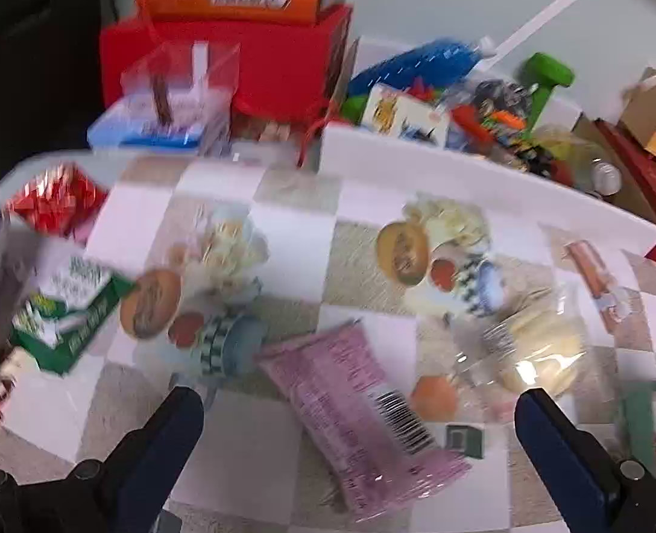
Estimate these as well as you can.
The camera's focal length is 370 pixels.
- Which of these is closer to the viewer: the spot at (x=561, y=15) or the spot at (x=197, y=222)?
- the spot at (x=197, y=222)
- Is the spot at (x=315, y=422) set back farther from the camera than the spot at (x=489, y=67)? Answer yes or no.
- no
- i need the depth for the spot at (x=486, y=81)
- ~47.4 centimetres
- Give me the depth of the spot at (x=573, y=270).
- ~27.1 centimetres
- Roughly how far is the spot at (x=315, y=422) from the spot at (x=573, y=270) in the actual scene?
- ~25.6 centimetres
